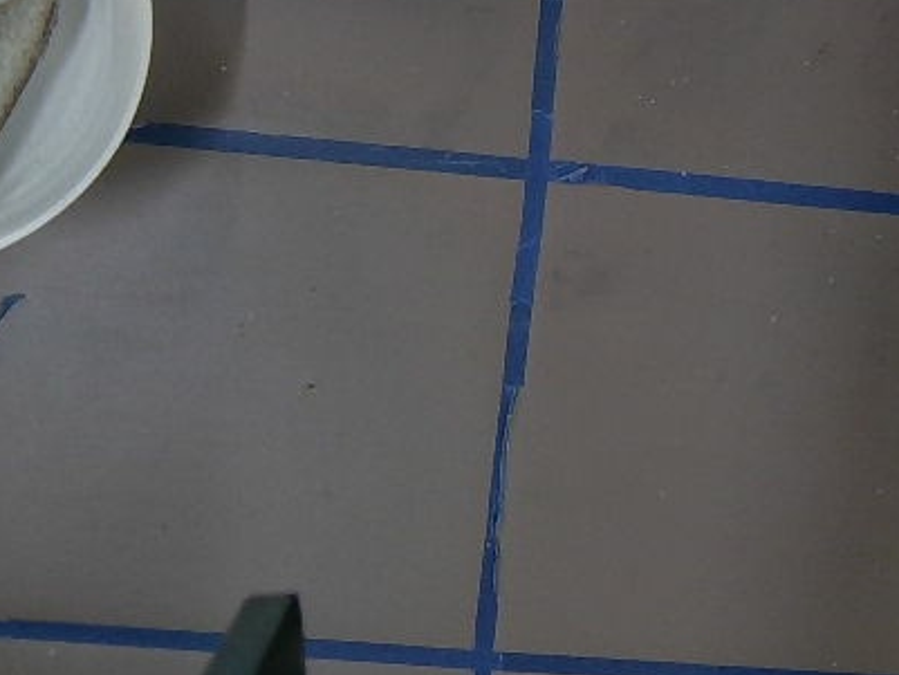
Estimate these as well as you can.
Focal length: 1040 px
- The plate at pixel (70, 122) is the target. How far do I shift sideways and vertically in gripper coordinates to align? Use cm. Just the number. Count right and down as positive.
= (-20.9, -7.4)
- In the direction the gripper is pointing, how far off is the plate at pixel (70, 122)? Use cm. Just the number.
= 29.0
